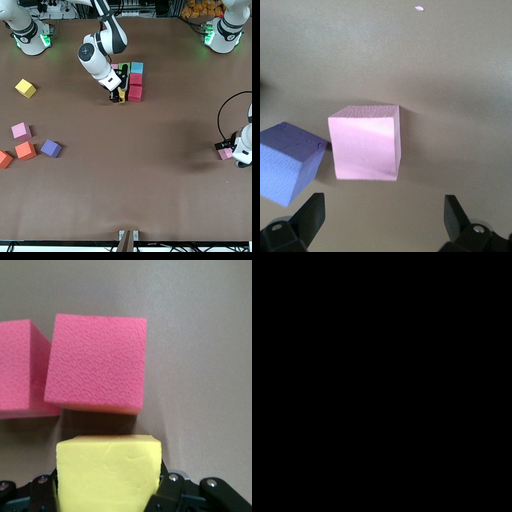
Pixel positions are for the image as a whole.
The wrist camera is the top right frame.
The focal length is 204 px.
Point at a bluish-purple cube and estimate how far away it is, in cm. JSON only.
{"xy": [280, 162], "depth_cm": 19.9}
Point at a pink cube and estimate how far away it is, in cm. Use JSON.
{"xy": [365, 141], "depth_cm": 18.8}
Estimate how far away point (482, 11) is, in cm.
19.8
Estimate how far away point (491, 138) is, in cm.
23.7
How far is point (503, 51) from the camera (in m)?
0.208
